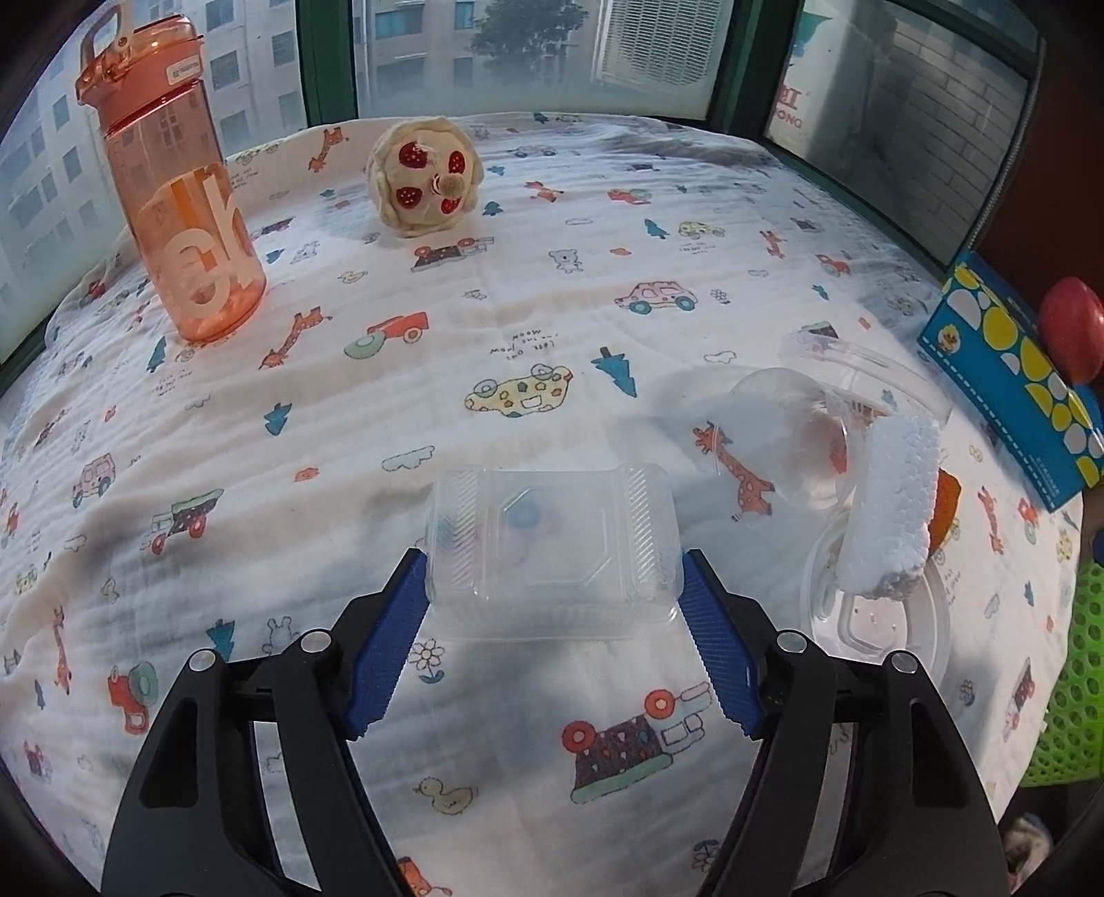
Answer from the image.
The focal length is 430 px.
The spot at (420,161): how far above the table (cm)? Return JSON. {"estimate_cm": 5.9}
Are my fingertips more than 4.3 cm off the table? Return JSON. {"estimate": false}
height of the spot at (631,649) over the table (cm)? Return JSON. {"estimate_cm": 0.0}
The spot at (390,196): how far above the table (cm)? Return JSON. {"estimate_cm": 3.6}
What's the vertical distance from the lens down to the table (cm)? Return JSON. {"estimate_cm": 14.7}
